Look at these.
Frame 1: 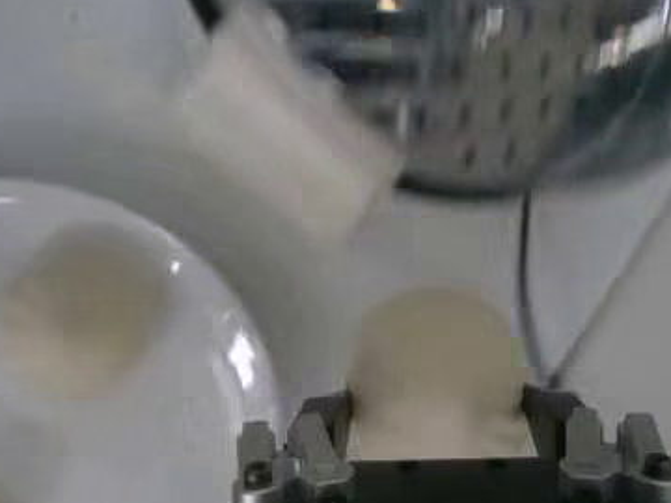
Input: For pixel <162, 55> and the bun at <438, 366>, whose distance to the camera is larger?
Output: pixel <162, 55>
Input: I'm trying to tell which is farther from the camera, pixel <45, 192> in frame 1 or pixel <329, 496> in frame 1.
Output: pixel <45, 192> in frame 1
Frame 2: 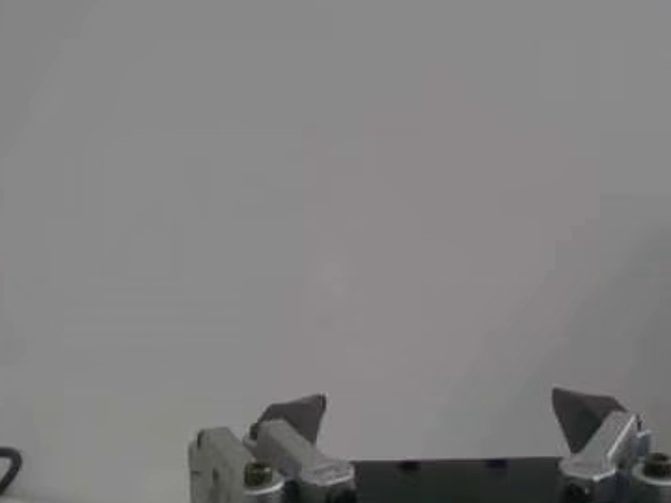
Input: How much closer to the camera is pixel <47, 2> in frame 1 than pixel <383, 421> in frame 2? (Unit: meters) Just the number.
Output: 0.115
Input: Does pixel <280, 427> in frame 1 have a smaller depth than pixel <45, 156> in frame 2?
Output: Yes
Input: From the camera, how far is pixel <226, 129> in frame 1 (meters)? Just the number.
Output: 0.244
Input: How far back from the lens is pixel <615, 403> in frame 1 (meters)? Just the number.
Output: 0.509
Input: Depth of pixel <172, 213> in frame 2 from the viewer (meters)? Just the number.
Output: 0.525
